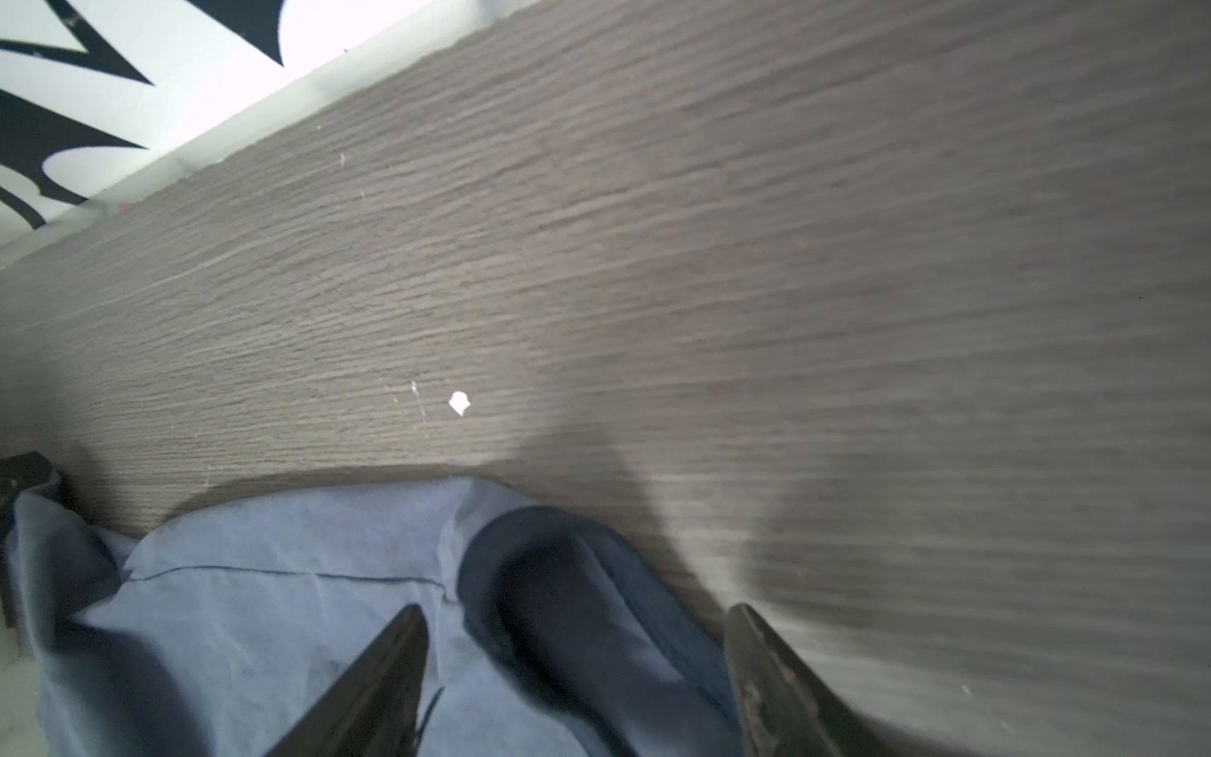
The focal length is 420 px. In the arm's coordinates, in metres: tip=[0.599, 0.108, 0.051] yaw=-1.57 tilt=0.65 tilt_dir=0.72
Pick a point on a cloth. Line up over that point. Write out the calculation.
Cloth: at (195, 632)
Where the gripper would land: (614, 584)
Error right in the image ≈ -0.206 m
Error up in the image ≈ -0.059 m
Image right, in the arm's axes = (cos(yaw), sin(yaw)) = (cos(-1.57), sin(-1.57)) = (0.001, -1.000)
Image up, in the arm's axes = (-sin(yaw), cos(yaw)) = (1.000, 0.001)
Move = error right × image right + error up × image up = -0.206 × (0.001, -1.000) + (-0.059) × (1.000, 0.001) = (-0.059, 0.206) m
Target = tip + move = (0.599, 0.108) + (-0.059, 0.206) = (0.540, 0.314) m
Length of the move = √((-0.059)² + 0.206²) = 0.214 m
Lined up to begin with (within 0.02 m)? 0.214 ≥ 0.02, so no
